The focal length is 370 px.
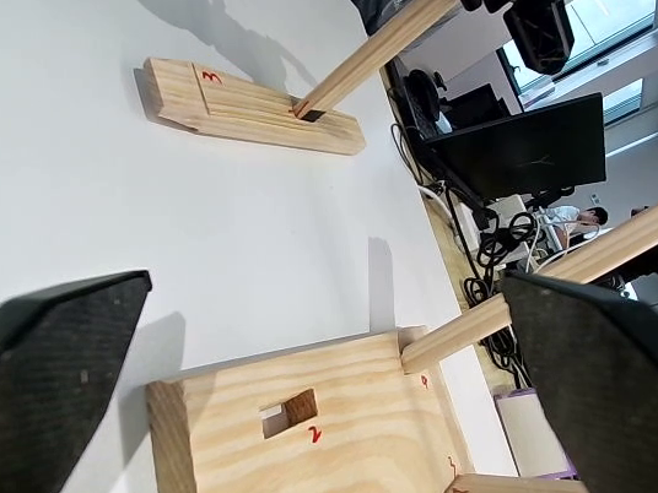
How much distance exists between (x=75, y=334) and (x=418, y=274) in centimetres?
37.4

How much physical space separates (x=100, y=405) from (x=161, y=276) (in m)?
0.099

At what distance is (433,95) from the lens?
30.12 inches

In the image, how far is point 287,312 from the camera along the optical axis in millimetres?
220

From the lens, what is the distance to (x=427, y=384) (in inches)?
10.67

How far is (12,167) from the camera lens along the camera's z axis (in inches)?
5.32

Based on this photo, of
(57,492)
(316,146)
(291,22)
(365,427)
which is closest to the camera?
(57,492)

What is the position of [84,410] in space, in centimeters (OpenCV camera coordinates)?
(-4.4, 3.0, 6.6)

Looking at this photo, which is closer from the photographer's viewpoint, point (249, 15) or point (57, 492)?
point (57, 492)

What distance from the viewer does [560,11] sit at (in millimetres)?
214

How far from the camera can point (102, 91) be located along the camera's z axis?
7.07 inches

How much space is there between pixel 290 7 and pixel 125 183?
346 mm

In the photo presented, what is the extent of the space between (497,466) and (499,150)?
490 mm

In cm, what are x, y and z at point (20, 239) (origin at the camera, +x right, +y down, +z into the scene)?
(-10.6, -0.2, 12.7)

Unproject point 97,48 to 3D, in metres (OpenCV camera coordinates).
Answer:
(-0.116, -0.099, 0.188)

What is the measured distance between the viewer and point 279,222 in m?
0.248

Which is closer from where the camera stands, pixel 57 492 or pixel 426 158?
pixel 57 492

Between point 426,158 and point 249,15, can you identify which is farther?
point 426,158

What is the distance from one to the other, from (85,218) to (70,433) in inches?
4.29

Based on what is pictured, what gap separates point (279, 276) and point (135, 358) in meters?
0.099

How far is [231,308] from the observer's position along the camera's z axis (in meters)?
0.187

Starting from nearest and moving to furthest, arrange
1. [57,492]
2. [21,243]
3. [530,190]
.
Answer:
1. [57,492]
2. [21,243]
3. [530,190]

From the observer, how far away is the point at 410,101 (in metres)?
0.691
